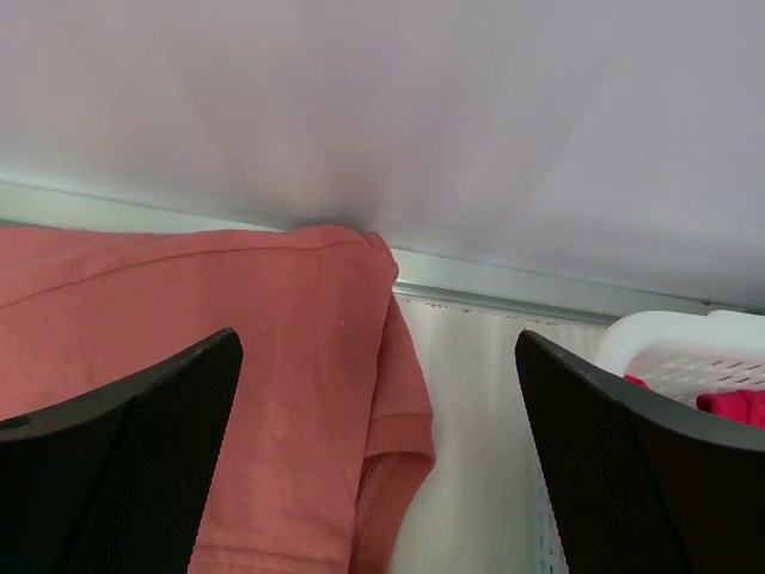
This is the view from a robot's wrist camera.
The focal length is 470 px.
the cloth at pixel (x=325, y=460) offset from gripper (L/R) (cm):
2.6 to the left
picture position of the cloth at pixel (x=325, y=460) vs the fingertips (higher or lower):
lower
